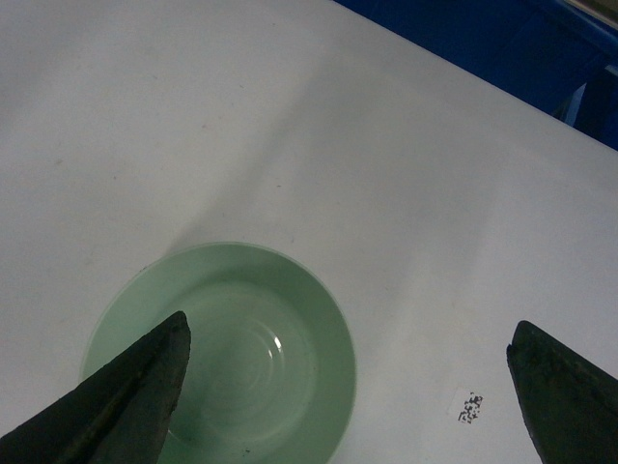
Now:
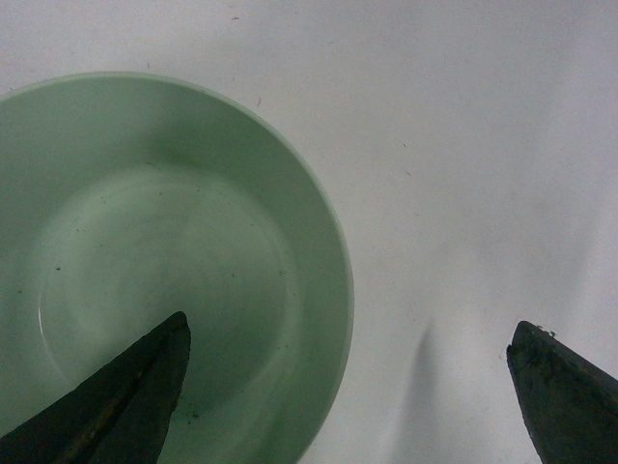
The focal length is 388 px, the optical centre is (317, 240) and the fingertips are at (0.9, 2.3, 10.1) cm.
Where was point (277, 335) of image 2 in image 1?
[302, 398]
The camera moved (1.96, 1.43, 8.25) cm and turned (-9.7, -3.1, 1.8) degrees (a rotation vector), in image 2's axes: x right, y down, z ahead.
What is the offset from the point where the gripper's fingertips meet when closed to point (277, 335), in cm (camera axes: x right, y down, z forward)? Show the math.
Same point in image 1: (302, 398)
Lens distortion: small
Corrected for the turn = (302, 398) rotated by (9.7, 3.1, -1.8) degrees = (327, 326)
Parallax in x = 327 - 277 = 50 px
Pixels from centre = 327 - 317 = 10 px
Depth = (focal length * move right - pixels from centre * move ahead) / parallax = (388 * 1.96 - 10 * 8.25) / 50 = (760.48 - 82.5) / 50 = 677.98 / 50 = 13.6 cm
Right of the camera = (x - centre x) * depth / focal length = (277 - 317) * 13.6 / 388 = -1.4 cm
Down from the camera = (y - centre y) * depth / focal length = (335 - 240) * 13.6 / 388 = 3.3 cm
From the fingertips = (right, down, depth) - fingertips = (-1.4, 3.3, 13.6) - (0.9, 2.3, 10.1) = (-2.3, 1.0, 3.5) cm
Would closing now pinch that exact spot? no
